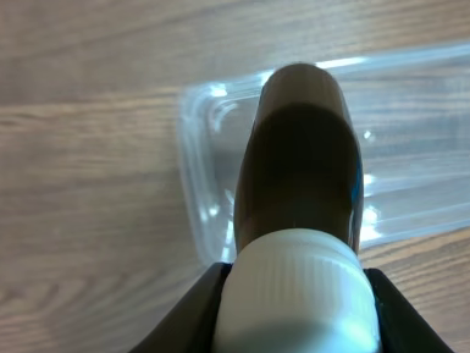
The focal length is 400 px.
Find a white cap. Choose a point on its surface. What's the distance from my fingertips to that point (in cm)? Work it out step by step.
Where the fingertips would meet: at (290, 285), depth: about 9.5 cm
White cap: at (297, 316), depth: about 6.5 cm
Forward = object depth - fingertip depth = 6.5 - 9.5 = -3.0 cm
Right of the fingertips: about 0.1 cm
Down from the fingertips: about -0.5 cm
Straight-line distance = sqrt(forward^2 + right^2 + down^2) = sqrt((-3.0)^2 + 0.1^2 + (-0.5)^2) = 3.0 cm
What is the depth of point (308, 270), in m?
0.072
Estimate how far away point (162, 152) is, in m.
0.357
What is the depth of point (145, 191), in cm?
35.8
